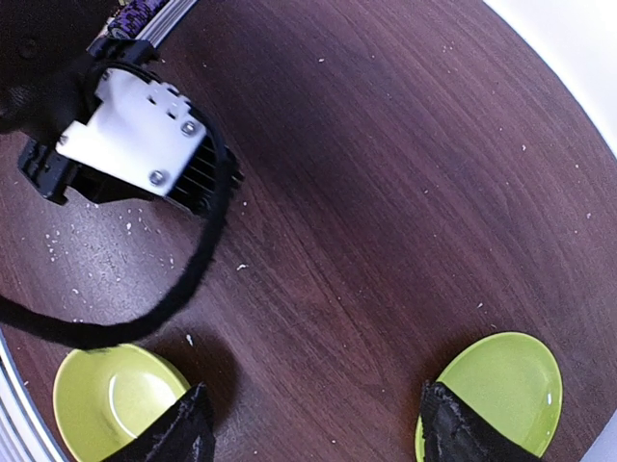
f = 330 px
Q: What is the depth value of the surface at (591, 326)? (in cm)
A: About 24.7cm from the camera.
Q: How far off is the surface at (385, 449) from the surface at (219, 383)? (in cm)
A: I'd say 13.9cm.
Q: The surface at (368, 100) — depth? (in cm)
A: The depth is 28.0cm.
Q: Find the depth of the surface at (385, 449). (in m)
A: About 0.214m from the camera.
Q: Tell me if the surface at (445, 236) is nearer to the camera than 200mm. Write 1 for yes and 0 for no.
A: 0
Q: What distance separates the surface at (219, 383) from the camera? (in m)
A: 0.218m from the camera.
